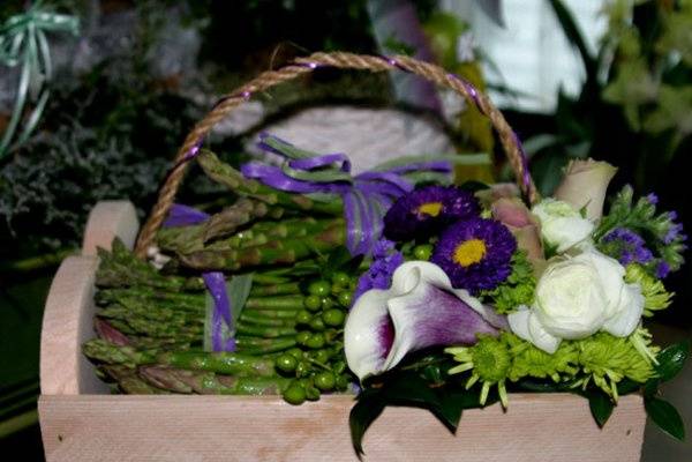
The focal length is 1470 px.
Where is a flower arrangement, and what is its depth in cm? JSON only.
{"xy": [397, 292], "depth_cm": 77.2}
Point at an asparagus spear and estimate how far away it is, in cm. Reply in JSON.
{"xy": [268, 252], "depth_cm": 84.5}
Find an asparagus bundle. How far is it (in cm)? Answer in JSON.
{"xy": [178, 319], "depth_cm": 85.9}
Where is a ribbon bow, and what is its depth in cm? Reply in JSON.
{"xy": [345, 185], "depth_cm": 89.6}
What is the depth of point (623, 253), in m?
0.801
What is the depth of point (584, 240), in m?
0.799
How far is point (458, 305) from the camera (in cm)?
76.6
